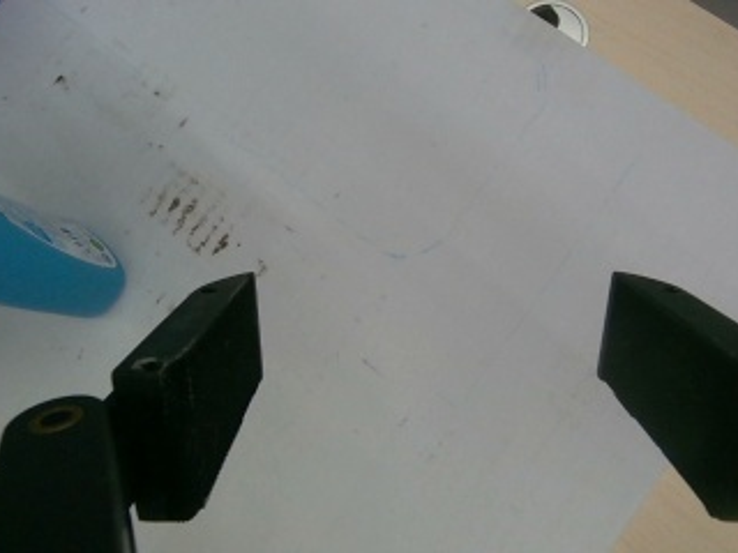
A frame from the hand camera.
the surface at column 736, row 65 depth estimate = 14 inches
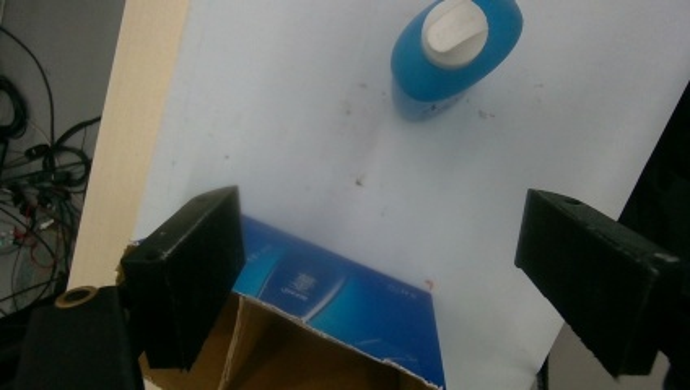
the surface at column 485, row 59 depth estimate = 8 inches
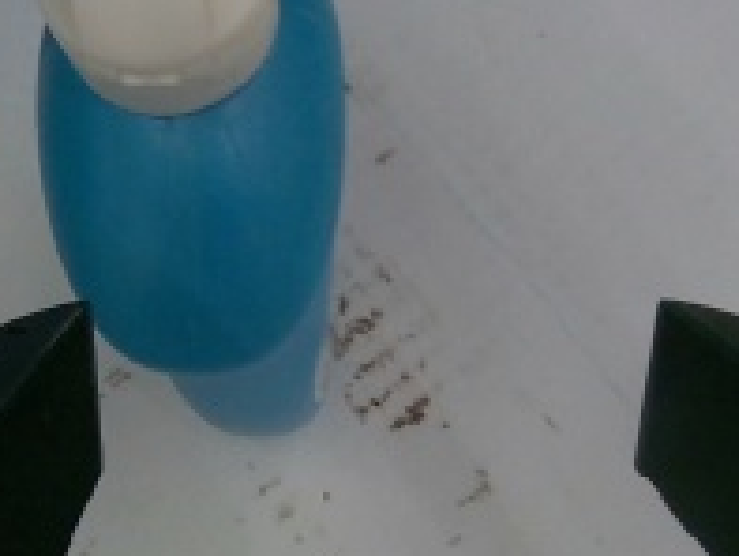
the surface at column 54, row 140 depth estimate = 5 inches
